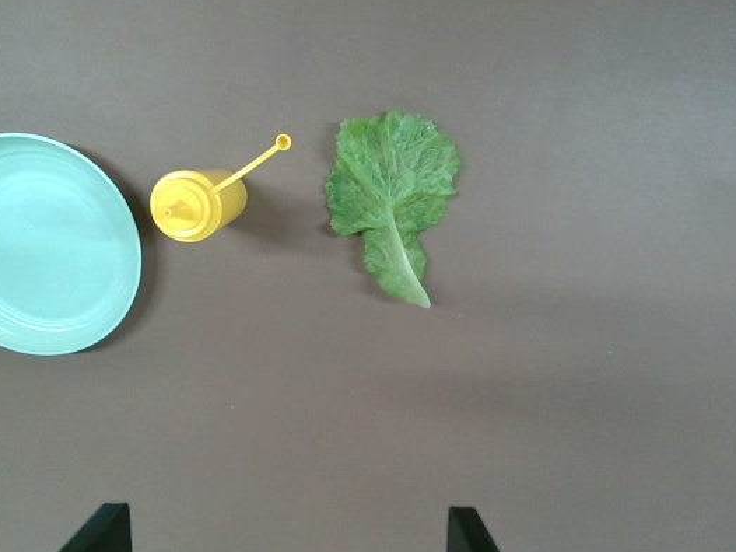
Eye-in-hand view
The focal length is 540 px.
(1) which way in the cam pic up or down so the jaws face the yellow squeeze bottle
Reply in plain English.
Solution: Up from the camera's view.
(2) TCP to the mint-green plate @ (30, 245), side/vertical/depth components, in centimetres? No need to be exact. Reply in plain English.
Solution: It needs 26 centimeters to the left, 9 centimeters up and 35 centimeters forward.
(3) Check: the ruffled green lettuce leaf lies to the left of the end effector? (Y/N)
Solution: N
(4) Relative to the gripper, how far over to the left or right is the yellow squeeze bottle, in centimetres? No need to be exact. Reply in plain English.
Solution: Roughly 7 centimeters to the left for the yellow squeeze bottle.
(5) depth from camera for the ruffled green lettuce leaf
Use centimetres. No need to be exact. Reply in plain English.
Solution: It's about 47 centimeters away.
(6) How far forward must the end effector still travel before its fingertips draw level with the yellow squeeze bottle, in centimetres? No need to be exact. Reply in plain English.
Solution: Still 20 centimeters.
